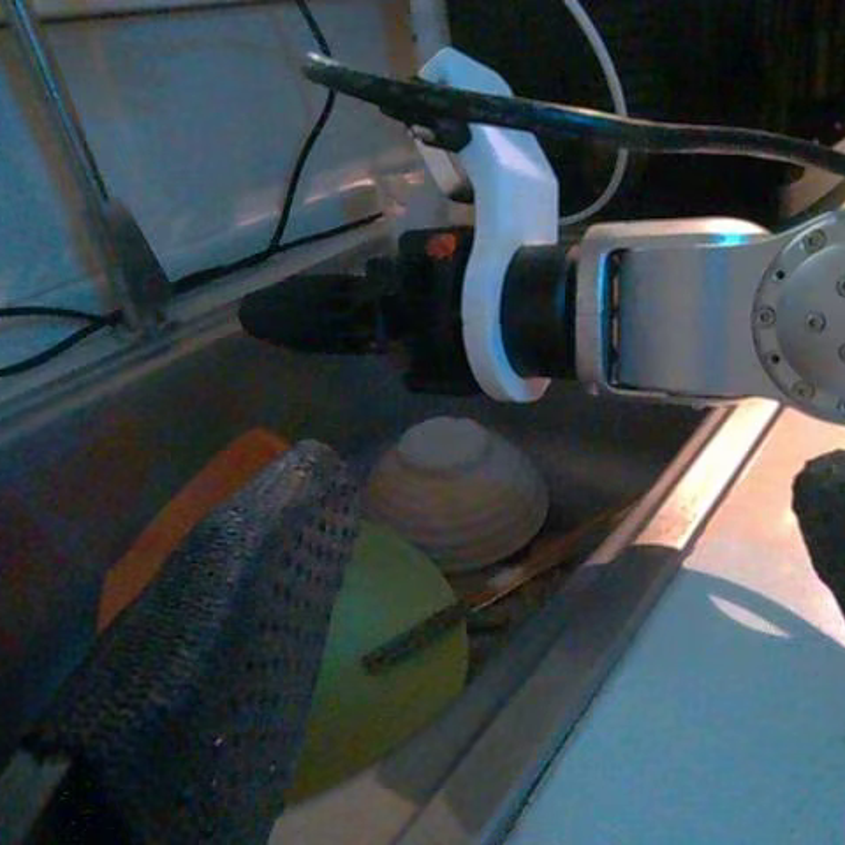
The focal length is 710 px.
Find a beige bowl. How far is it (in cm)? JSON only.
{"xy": [456, 493], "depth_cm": 53.3}
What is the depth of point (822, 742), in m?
0.197
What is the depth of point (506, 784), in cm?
19.2
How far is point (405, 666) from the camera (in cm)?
41.2
